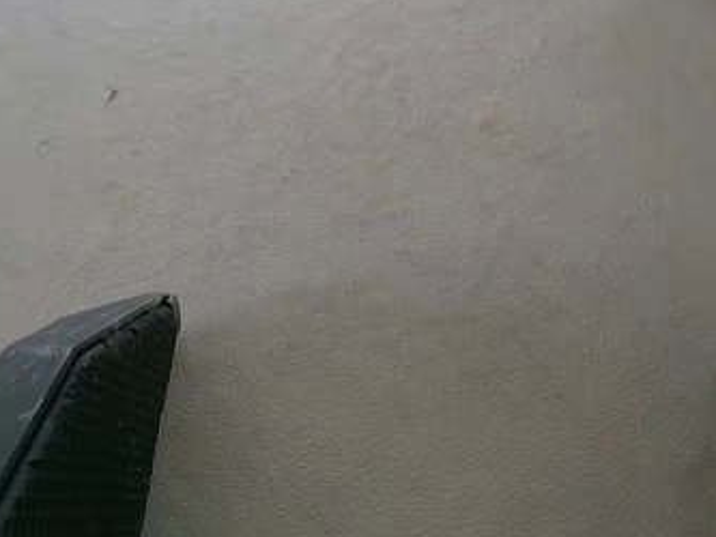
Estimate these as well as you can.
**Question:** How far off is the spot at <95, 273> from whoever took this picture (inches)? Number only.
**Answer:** 4.4

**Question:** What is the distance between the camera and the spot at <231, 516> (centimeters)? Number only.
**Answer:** 9.3

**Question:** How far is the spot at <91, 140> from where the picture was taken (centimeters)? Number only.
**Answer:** 12.7

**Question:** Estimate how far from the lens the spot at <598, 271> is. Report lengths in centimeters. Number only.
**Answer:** 10.9

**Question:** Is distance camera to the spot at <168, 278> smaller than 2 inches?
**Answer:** nope

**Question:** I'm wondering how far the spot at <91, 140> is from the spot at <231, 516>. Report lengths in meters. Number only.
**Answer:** 0.062

